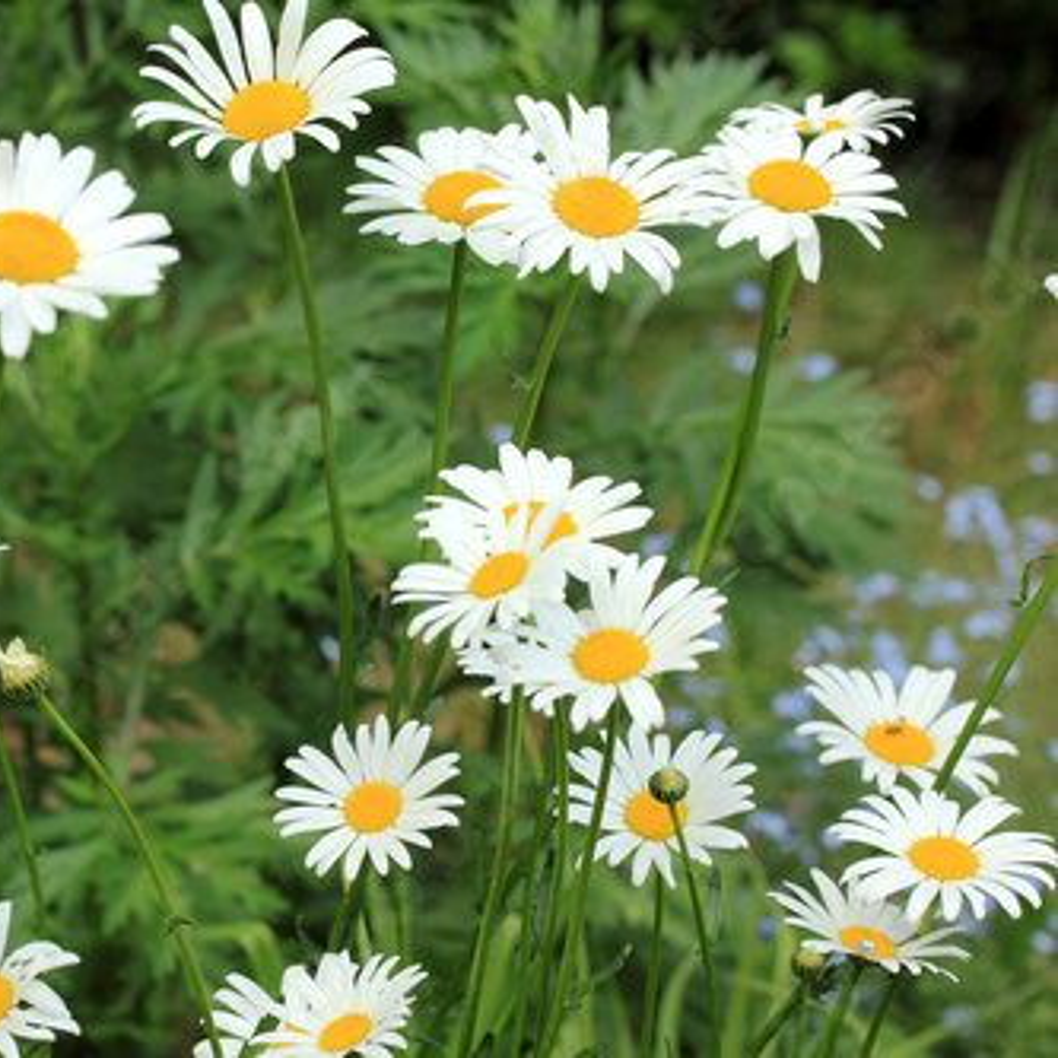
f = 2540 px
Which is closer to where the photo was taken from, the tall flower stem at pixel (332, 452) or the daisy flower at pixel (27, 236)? daisy flower
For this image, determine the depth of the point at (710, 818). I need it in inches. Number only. 21.1
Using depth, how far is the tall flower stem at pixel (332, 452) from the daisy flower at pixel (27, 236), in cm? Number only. 10.2
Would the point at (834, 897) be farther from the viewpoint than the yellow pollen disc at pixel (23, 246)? Yes
